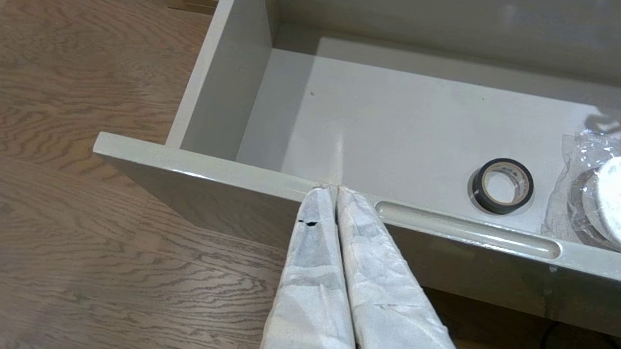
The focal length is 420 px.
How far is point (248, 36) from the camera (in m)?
0.474
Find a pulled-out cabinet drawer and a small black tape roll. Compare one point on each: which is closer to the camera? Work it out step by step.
Pulled-out cabinet drawer: pixel (325, 103), depth ≈ 55.0 cm
Small black tape roll: pixel (508, 167), depth ≈ 49.3 cm
Depths: 49.3 < 55.0
Closer to the camera: small black tape roll
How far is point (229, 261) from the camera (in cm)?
91.0
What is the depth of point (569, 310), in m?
0.394
